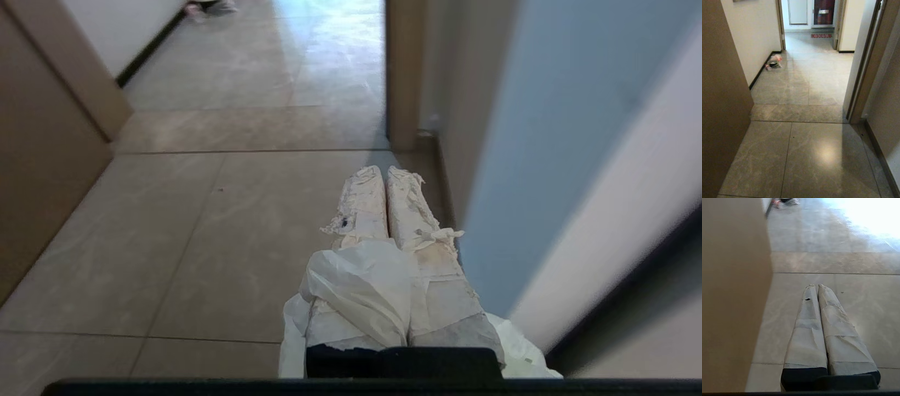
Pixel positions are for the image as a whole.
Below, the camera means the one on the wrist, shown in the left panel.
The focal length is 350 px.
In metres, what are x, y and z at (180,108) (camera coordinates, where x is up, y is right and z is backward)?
(0.365, -0.681, -1.405)

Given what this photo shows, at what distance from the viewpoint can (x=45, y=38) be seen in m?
1.009

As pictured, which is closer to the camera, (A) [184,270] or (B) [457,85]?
(B) [457,85]

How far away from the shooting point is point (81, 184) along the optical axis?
43.23 inches

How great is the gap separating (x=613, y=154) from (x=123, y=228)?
1138 millimetres

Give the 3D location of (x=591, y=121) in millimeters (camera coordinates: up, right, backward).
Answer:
(69, 210, -306)

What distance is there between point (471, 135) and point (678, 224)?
39.5cm

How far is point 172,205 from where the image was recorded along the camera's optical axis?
1060 millimetres

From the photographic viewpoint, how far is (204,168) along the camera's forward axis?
1.156m

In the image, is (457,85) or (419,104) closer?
(457,85)

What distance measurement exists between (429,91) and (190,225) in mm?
774

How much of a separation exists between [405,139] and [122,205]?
0.890 metres

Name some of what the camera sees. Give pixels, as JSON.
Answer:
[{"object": "trash bag", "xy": [362, 285]}]

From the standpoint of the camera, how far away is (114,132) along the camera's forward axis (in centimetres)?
128.5

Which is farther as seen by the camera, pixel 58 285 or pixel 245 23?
pixel 245 23

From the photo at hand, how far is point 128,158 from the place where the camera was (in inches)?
47.93

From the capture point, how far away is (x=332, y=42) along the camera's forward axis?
5.551 feet

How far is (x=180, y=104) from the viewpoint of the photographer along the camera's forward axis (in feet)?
4.652
